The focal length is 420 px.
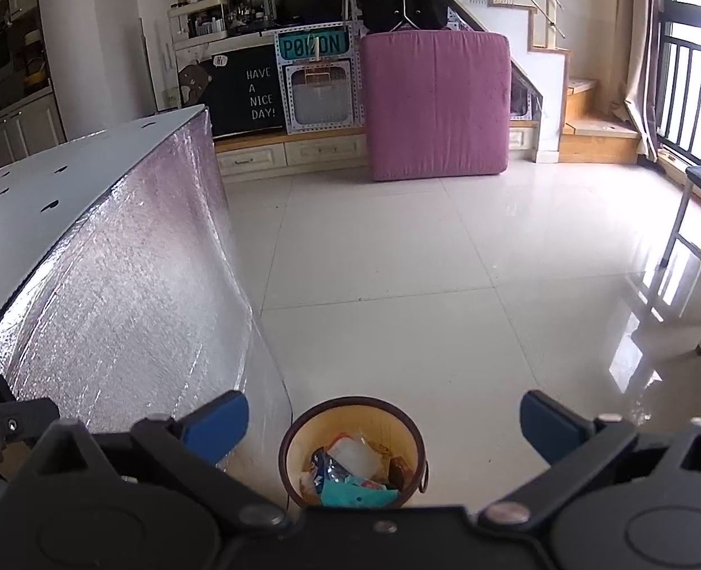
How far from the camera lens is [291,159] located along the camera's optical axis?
7.384ft

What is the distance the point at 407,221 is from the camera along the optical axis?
177.8 cm

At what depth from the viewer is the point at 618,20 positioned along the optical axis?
186.1cm

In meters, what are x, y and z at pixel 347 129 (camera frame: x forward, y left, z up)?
(2.137, 0.028, 0.826)

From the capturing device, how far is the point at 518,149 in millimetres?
2192

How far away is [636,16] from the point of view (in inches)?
67.72

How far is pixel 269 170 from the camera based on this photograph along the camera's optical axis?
2292 mm

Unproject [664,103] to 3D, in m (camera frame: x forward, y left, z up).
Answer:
(1.907, -1.924, 1.160)

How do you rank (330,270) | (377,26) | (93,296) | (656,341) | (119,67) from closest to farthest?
(93,296)
(656,341)
(330,270)
(377,26)
(119,67)

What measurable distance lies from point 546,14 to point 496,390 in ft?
6.287

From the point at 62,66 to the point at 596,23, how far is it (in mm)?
3272

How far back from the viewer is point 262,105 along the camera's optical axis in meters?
2.109

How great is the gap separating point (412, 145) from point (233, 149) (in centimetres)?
98.8

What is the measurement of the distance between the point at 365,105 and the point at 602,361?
4.995 feet

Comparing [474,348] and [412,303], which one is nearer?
[474,348]

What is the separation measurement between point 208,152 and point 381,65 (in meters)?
1.338

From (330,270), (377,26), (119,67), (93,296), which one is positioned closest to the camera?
(93,296)

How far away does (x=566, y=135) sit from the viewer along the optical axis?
206.9 centimetres

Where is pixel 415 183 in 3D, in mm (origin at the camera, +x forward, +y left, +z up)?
(2073, -323, 514)

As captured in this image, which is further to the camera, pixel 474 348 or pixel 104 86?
pixel 104 86

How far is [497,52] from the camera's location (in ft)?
5.566

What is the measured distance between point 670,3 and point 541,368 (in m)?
2.416

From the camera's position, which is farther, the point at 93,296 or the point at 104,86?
the point at 104,86
